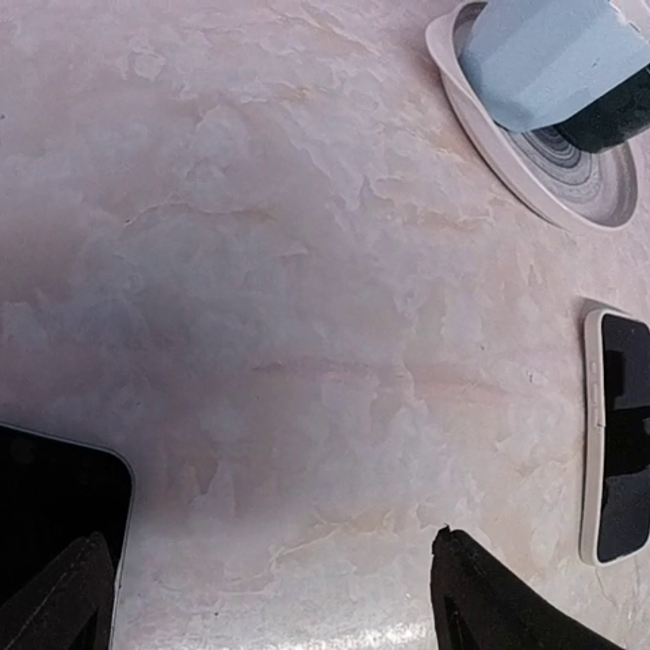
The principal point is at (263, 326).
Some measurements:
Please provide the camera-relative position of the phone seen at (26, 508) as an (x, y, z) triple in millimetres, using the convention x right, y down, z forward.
(-79, 61, 139)
